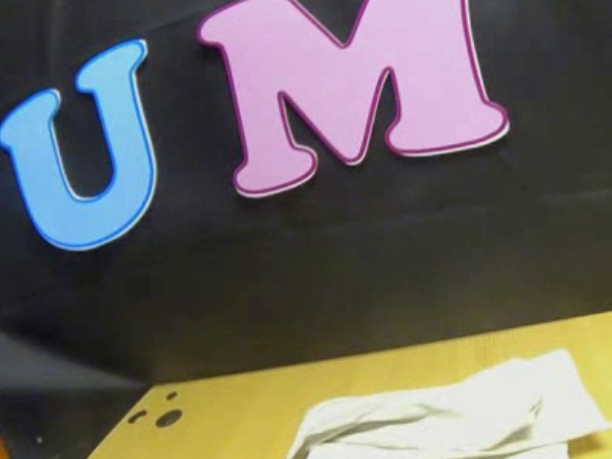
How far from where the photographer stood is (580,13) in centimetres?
48.8

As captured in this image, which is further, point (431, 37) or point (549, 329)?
point (549, 329)

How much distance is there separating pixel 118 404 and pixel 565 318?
2.824 feet

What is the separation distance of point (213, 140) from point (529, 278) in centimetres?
50.1

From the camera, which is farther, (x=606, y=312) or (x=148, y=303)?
(x=148, y=303)

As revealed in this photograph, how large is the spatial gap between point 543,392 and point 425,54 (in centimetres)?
47.3

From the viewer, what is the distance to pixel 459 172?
1.985 ft

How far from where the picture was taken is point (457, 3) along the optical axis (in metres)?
0.52

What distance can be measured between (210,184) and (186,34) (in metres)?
0.24

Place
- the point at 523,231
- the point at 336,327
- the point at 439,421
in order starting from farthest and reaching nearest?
1. the point at 336,327
2. the point at 523,231
3. the point at 439,421

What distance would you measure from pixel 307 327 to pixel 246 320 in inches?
4.06

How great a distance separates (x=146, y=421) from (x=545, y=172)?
0.80m

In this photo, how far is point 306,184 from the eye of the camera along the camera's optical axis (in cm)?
66.1

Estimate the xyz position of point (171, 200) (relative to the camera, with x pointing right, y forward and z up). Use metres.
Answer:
(-0.206, 0.718, 0.055)

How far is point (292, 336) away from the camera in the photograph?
2.563 feet

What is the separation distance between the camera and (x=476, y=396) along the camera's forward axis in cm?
50.5

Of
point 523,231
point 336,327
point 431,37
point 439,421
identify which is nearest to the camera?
point 439,421

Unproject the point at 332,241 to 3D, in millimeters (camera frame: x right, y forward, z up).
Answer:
(37, 691, -20)

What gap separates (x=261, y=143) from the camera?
2.127 ft

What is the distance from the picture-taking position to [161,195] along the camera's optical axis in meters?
0.72

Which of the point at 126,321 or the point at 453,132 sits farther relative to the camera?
the point at 126,321

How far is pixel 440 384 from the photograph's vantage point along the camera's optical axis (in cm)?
60.5

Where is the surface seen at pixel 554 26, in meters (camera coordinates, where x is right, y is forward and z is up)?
(0.263, 0.503, 0.296)
